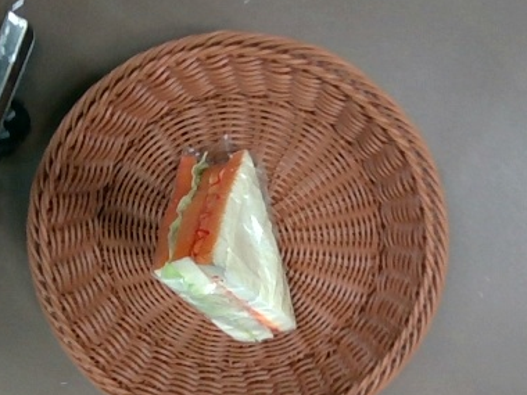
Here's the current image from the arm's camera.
The nearer to the camera, of the basket and the sandwich, is the sandwich.
At its longest, the sandwich measures roughly 138mm.
